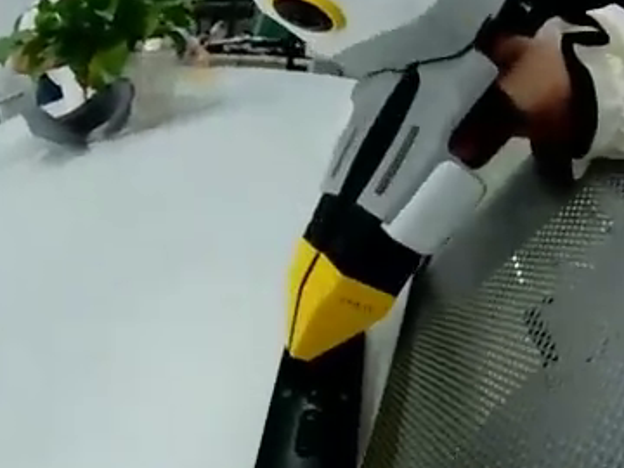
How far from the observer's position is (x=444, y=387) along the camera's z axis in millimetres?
158

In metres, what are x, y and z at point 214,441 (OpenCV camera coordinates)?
(-0.041, 0.084, 0.129)

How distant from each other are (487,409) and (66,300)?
24.2 cm

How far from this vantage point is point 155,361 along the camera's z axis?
161 mm

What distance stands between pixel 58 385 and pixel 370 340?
0.167 metres

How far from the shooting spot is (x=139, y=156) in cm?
40.6

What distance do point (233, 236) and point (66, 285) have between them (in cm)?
12.4

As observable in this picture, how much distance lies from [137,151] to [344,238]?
0.390 m

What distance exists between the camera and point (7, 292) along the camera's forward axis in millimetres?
190

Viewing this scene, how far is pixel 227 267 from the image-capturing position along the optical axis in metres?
0.231

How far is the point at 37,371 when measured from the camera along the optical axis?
14.2 cm

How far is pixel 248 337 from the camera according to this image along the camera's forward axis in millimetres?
182

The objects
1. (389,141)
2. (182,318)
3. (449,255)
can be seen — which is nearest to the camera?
(389,141)

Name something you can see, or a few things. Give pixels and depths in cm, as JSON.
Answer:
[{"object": "white table", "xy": [21, 345], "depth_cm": 15.4}, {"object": "black remote control", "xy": [299, 467], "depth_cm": 10.3}, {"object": "potted plant", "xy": [96, 42], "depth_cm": 43.6}]

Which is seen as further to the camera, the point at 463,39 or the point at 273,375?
the point at 273,375

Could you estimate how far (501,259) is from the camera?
7.48 inches

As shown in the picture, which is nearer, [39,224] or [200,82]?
[39,224]

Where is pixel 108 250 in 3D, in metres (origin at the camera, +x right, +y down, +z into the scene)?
(-0.147, 0.005, 0.237)
